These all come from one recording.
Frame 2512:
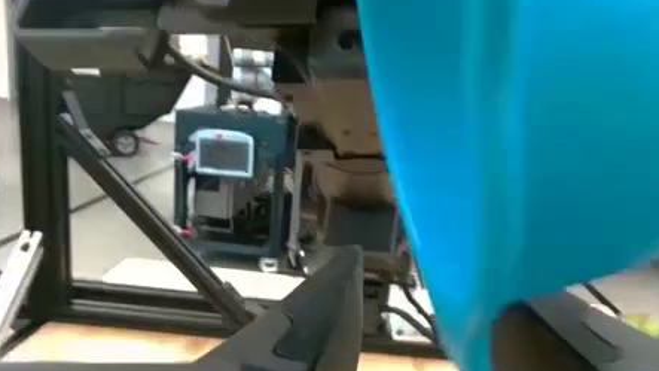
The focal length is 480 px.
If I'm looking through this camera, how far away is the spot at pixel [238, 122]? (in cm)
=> 247.5
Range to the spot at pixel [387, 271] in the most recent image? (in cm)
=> 53.6
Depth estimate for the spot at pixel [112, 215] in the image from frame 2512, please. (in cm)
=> 327.6
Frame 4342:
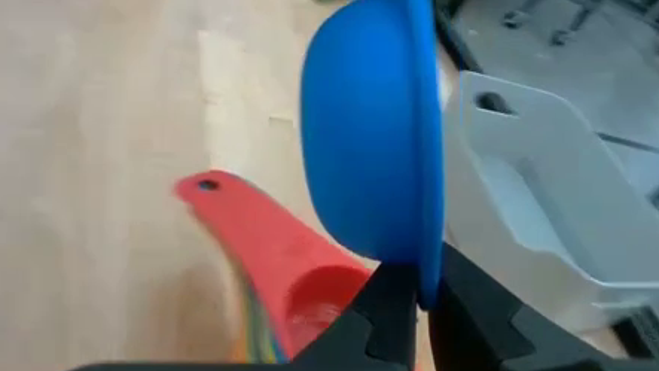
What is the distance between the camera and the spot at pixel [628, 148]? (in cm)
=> 279.2
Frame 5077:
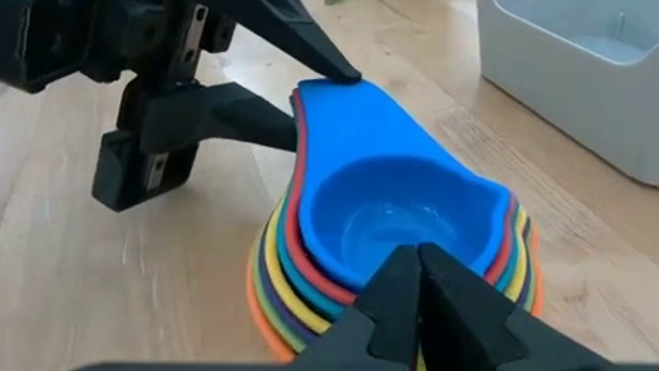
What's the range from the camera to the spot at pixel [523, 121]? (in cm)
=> 26.8
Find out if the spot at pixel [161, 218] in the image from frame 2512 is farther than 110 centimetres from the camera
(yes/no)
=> no
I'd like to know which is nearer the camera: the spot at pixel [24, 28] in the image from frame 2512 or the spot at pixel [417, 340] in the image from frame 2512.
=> spot at pixel [24, 28] in the image from frame 2512
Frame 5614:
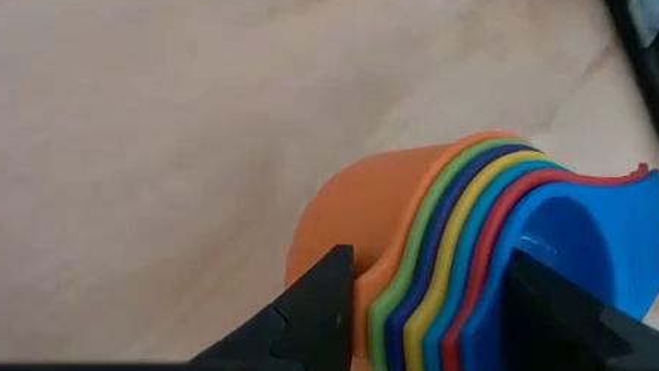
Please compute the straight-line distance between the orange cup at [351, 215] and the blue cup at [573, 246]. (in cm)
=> 5.6
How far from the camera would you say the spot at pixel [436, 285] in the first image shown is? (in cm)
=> 6.7
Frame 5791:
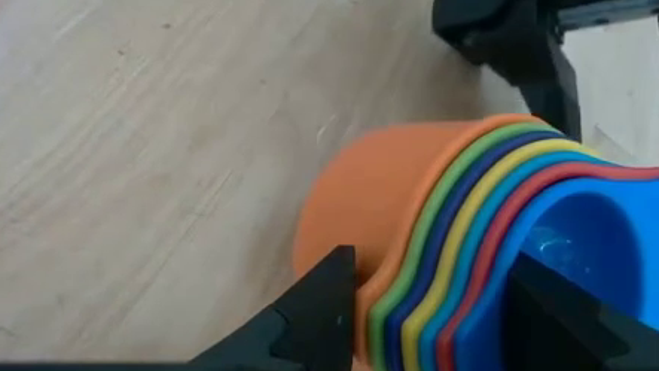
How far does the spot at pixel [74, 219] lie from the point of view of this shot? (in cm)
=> 14.6
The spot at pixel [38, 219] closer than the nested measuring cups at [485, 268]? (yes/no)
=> no
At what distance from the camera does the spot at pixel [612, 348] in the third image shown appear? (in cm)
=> 15.0
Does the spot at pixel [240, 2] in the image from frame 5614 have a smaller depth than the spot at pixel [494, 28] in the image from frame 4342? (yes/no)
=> yes
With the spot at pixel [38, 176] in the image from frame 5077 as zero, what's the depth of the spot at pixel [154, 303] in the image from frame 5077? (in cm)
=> -6.6
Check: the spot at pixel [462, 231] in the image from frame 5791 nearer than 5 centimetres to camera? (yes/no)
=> no
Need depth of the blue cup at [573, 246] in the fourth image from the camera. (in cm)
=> 11.6
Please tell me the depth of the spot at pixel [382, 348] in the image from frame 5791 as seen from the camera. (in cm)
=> 9.1
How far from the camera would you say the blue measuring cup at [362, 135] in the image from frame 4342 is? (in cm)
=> 8.0
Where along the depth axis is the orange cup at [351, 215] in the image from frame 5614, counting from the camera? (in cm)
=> 11.3
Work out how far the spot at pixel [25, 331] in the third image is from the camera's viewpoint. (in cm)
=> 17.9
